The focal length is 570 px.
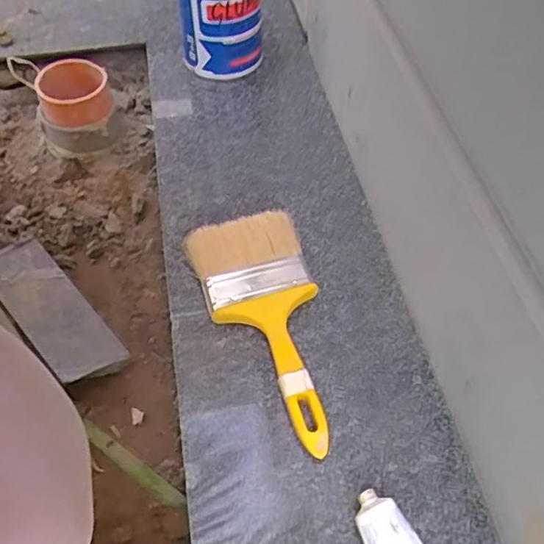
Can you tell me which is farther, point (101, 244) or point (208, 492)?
point (101, 244)

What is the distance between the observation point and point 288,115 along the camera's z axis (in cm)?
64.9

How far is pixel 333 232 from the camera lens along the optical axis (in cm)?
56.3

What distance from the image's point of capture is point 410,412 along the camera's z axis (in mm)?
456

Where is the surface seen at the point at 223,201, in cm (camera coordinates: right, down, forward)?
(-5.0, -7.3, 58.8)

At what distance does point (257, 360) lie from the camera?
1.578 feet

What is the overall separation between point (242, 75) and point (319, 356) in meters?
0.387

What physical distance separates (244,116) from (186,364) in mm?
321

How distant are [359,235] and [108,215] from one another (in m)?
0.307

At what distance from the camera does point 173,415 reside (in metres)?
0.565

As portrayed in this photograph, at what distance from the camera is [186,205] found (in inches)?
22.93

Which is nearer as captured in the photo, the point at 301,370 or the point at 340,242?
the point at 301,370

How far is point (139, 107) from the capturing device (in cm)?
76.3

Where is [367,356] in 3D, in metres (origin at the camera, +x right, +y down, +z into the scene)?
(0.081, 0.073, 0.486)

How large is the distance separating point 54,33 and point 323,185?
17.75 inches

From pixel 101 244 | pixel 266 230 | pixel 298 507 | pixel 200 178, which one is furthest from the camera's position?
pixel 101 244

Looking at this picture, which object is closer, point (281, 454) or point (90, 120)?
point (281, 454)

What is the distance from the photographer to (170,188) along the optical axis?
59.3 centimetres

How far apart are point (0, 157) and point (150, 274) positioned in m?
0.306

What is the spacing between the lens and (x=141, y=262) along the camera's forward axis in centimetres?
65.7

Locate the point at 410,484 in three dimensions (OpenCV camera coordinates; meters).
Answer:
(0.103, 0.158, 0.422)

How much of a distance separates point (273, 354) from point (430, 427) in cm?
13.7

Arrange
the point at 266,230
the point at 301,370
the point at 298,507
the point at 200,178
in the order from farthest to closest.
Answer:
the point at 200,178, the point at 266,230, the point at 301,370, the point at 298,507
